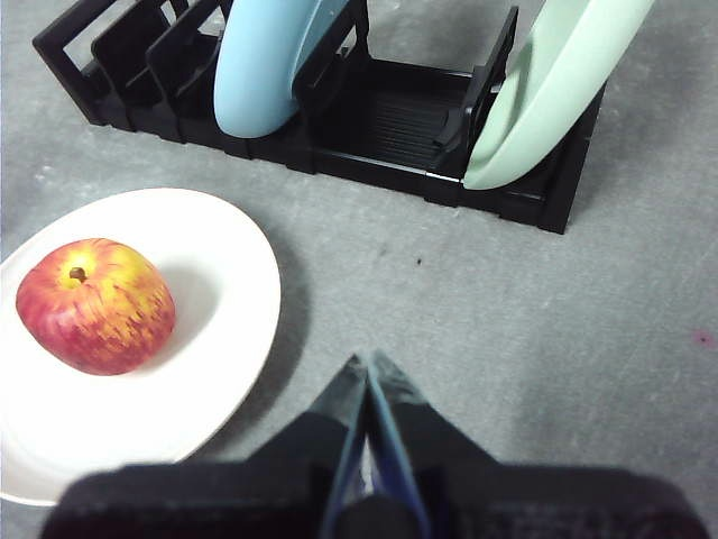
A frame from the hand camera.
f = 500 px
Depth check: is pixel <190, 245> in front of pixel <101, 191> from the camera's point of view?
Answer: Yes
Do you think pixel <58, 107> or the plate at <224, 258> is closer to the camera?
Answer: plate at <224, 258>
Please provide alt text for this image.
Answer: A robot gripper is positioned above a grey surface, near a red and yellow fruit on a white dish and a black rack holding a blue item and a pale green item.
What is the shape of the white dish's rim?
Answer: The rim of the white dish is round.
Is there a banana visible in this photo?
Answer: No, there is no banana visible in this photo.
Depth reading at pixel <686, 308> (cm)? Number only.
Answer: 28.0
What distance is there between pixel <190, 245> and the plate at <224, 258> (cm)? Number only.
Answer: 3.4
